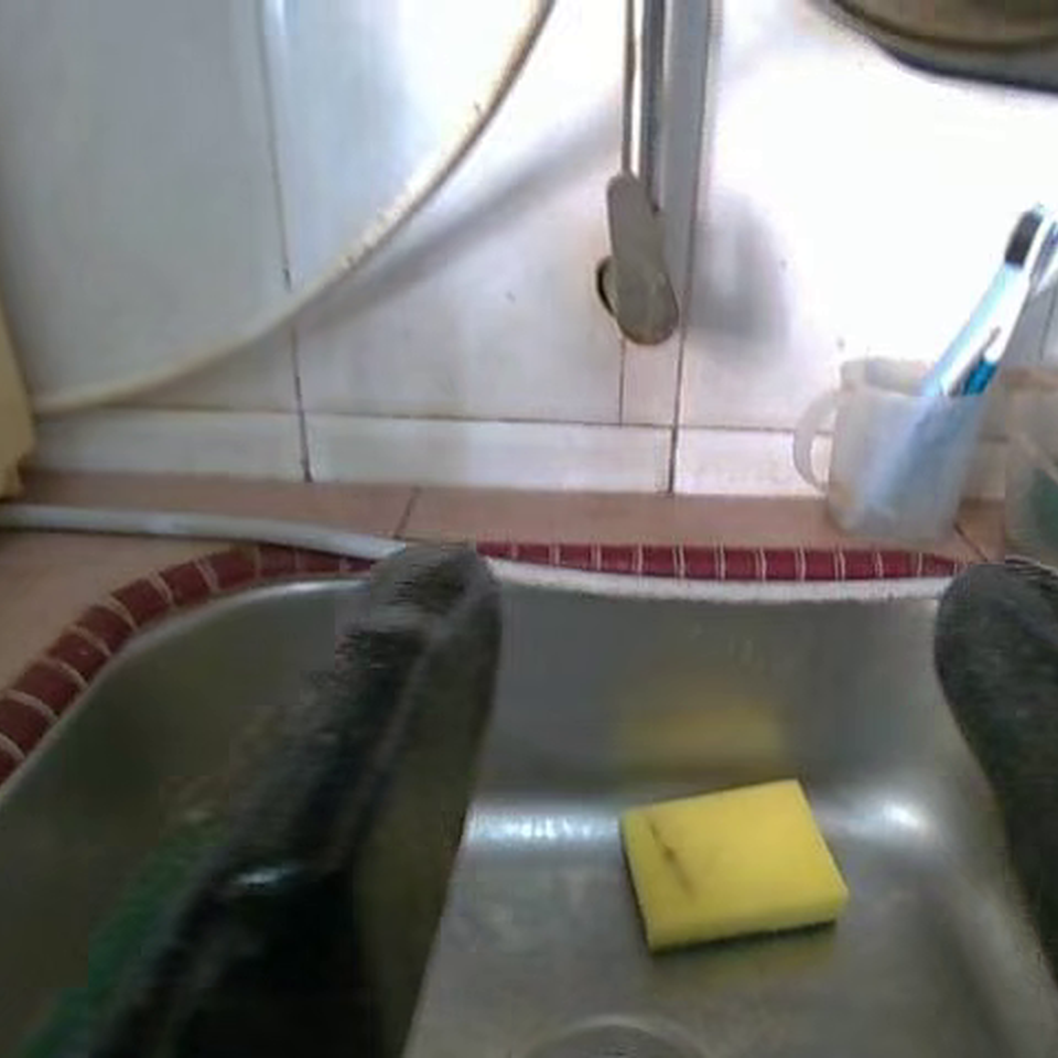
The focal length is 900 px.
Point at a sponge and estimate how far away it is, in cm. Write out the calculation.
Location: (735, 862)
Opposite edges: (630, 885), (830, 849)
Size in the image = sqrt((830 - 630)**2 + (885 - 849)**2) = 203 px
True size ~ 9.6 cm
Depth = focal length * true size / size in the image = 900 * 9.6 / 203 = 42.6 cm
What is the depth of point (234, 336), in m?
0.416
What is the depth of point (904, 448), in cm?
41.1
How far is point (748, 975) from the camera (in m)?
0.397
